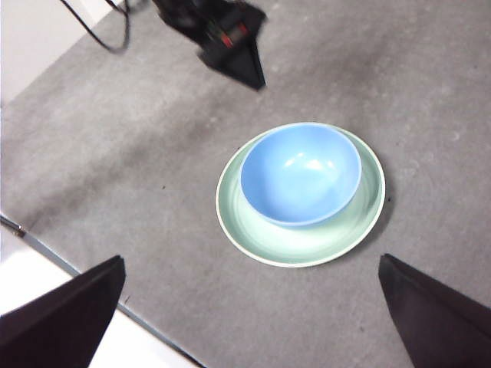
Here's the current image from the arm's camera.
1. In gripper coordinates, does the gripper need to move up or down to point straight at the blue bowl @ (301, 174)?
down
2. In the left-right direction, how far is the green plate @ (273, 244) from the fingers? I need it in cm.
2.5 cm to the right
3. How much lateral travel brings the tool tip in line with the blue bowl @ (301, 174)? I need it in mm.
63 mm to the right
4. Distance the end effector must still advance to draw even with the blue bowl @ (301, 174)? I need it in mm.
314 mm
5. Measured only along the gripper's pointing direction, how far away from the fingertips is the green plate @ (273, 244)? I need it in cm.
24.2 cm
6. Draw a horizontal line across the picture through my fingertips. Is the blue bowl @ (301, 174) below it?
no
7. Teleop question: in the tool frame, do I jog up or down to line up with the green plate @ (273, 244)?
down
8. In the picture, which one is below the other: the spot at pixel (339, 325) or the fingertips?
the spot at pixel (339, 325)
